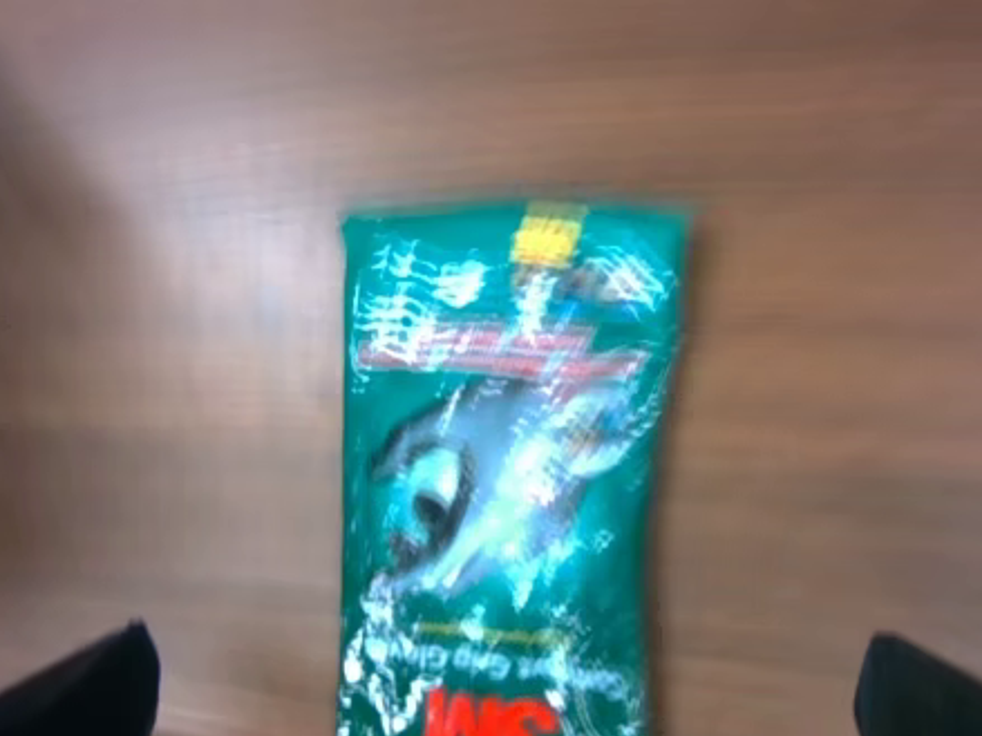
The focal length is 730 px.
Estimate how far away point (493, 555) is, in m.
0.29
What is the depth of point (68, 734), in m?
0.08
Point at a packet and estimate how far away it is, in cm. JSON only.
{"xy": [513, 493], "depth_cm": 29.0}
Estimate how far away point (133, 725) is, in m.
0.09
